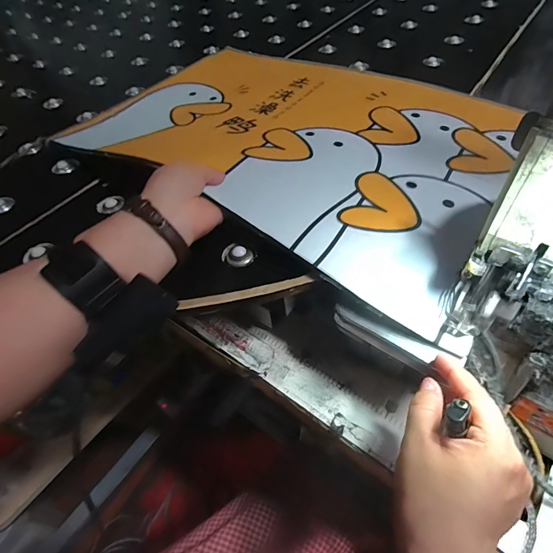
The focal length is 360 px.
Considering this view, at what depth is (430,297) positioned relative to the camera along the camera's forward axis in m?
0.303

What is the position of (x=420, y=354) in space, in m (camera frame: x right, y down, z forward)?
(0.114, 0.061, 0.283)

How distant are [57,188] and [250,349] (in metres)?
0.324

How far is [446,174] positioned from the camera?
1.291 feet

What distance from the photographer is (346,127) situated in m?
0.459

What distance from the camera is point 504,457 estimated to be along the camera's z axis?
0.201m

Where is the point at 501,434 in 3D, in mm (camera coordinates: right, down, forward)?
(132, 92, 210)

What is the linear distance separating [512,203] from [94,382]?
2.372ft

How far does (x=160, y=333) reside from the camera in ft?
2.467

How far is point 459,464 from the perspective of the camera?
20.3 cm

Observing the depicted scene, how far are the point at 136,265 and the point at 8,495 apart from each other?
66.8cm

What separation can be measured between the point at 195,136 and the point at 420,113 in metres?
0.295

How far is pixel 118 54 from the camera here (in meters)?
0.751

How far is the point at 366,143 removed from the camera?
435mm

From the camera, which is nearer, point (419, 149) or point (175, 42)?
point (419, 149)

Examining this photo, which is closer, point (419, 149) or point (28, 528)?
point (419, 149)

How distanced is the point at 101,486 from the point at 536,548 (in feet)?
2.781

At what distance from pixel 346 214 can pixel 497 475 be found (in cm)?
23.6

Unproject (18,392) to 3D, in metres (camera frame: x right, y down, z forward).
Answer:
(-0.172, 0.077, 0.239)

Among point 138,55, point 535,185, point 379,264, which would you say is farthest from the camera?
point 138,55

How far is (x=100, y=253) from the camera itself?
25.5 cm

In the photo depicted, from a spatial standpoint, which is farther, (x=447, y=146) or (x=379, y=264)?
(x=447, y=146)

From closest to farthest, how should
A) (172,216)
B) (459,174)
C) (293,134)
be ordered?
(172,216) → (459,174) → (293,134)
